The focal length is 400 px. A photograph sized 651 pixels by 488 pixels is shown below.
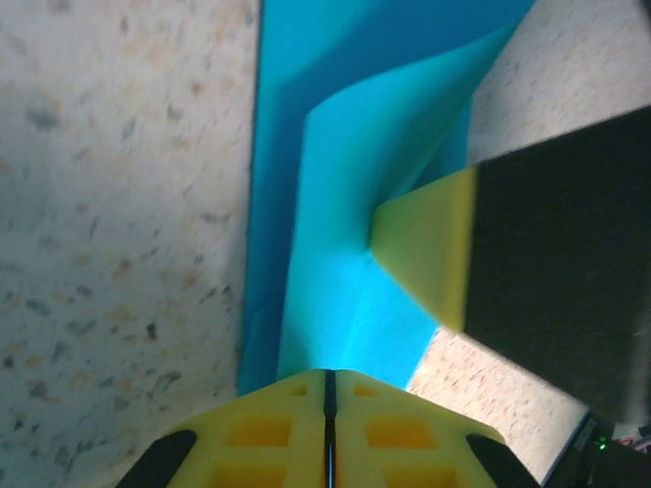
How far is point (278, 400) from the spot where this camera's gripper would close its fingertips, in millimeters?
22

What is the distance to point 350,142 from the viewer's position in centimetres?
8.9

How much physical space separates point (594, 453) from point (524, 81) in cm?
33.2

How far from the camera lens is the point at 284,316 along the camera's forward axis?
3.84 inches

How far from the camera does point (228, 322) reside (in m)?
0.091

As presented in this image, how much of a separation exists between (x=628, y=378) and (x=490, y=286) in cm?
2.7

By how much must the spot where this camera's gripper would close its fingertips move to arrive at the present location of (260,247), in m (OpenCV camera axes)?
(-0.016, -0.033, 0.000)

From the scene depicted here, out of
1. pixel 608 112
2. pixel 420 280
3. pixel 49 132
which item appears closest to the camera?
pixel 49 132

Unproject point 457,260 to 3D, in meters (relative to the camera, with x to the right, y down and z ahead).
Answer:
(0.027, 0.004, 0.082)

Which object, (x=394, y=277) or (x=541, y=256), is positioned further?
(x=394, y=277)

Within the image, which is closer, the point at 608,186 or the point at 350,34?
the point at 608,186

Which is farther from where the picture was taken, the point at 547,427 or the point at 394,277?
the point at 547,427

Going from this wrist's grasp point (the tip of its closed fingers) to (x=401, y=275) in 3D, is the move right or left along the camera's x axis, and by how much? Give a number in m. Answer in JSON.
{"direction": "right", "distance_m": 0.018}

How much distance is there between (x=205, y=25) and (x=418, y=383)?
0.137 metres

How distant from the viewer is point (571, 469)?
32.7 cm

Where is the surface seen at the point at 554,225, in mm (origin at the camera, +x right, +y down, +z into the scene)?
(42, -3, 72)

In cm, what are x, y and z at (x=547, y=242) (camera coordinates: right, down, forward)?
(4.1, 0.0, 7.3)

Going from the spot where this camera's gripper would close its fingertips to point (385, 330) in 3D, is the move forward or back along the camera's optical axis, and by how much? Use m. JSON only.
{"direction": "forward", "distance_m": 0.030}

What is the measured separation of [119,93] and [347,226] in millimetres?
54

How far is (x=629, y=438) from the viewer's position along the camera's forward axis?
0.347 meters

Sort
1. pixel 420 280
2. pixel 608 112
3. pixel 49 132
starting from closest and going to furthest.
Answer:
pixel 49 132
pixel 420 280
pixel 608 112

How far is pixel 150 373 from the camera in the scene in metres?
0.080

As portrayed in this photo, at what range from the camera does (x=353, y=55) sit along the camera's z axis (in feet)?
0.337

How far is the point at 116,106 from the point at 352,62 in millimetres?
60

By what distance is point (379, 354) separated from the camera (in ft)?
0.410

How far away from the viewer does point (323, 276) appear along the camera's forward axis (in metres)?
0.093
